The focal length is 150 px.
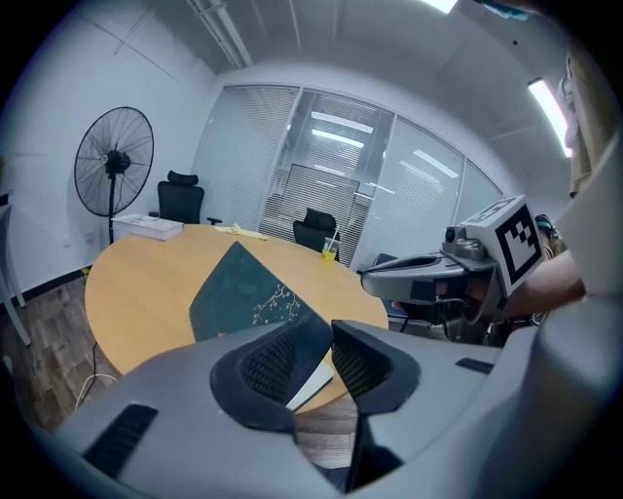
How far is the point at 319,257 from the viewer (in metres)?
0.825

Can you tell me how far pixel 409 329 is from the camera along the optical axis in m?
1.420

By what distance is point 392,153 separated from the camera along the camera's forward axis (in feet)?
4.178

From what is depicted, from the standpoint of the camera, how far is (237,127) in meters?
1.288

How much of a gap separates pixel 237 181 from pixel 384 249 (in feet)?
5.758

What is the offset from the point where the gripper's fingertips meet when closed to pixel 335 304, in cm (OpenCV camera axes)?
(5.6, 10.0, 27.2)

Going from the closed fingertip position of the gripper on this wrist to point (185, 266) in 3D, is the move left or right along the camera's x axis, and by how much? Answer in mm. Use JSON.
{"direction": "left", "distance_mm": 339}

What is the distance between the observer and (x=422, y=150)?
1226 millimetres

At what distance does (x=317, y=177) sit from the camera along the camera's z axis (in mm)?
1414

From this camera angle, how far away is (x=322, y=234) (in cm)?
130.4

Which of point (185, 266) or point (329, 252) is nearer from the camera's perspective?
point (185, 266)

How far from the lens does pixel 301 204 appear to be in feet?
4.845

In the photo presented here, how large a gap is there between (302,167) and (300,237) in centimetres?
78.4

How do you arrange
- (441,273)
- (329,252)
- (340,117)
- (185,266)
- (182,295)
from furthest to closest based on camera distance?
(340,117)
(329,252)
(185,266)
(182,295)
(441,273)

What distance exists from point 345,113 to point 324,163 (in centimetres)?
64.7

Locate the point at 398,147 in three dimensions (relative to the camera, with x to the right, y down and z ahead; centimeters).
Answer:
(92.7, -107.8, 125.2)

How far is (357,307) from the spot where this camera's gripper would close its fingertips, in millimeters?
336

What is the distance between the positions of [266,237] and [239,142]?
1.304 metres

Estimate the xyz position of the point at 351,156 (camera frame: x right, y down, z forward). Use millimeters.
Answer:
(414, -952, 1345)

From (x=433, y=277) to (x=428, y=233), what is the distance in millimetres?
1794

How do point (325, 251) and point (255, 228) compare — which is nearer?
point (325, 251)

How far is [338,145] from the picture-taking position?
1.330m

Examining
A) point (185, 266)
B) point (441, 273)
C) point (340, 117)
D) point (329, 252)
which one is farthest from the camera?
point (340, 117)

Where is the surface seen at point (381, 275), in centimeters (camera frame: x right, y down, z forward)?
(7.1, 2.8, 14.1)

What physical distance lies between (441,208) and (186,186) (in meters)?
2.851

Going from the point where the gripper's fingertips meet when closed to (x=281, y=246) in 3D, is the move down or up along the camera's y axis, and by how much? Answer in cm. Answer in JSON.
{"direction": "up", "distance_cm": 6.7}

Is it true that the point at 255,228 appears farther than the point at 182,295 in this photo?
Yes
